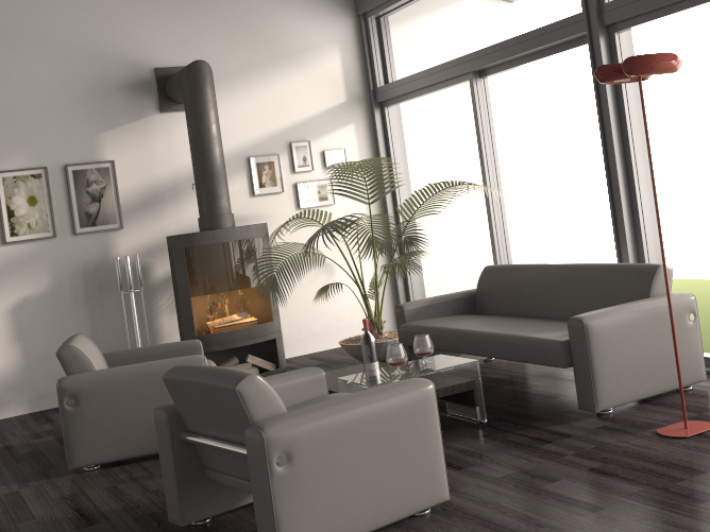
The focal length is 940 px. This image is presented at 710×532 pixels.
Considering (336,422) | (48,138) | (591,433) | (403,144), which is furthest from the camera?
(403,144)

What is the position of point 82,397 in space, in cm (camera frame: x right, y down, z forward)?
(-152, 73, 535)

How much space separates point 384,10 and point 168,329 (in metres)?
3.44

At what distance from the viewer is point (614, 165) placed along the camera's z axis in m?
6.04

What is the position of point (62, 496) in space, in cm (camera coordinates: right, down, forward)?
(-150, 118, 496)

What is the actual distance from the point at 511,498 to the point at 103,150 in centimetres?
514

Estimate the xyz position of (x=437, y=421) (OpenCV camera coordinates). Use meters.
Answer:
(0.34, 0.63, 3.87)

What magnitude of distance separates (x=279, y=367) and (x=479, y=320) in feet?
7.70

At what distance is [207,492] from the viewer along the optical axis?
4142 mm

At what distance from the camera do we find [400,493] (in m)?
3.74

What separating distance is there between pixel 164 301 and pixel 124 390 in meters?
2.72

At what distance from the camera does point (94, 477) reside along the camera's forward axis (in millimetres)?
5262

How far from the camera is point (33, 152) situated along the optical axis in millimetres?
7592

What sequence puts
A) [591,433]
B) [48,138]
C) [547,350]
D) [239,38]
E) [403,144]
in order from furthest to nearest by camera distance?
1. [403,144]
2. [239,38]
3. [48,138]
4. [547,350]
5. [591,433]

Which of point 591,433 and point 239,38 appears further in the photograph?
point 239,38

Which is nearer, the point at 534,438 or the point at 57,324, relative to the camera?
the point at 534,438

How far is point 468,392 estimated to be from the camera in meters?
5.21

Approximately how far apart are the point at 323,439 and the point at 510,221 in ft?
21.1

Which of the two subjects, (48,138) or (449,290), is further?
(449,290)

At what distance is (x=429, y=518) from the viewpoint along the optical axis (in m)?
3.82

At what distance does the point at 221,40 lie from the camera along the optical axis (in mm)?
8275

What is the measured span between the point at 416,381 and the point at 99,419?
2.29 m

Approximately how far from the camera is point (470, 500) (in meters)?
3.96
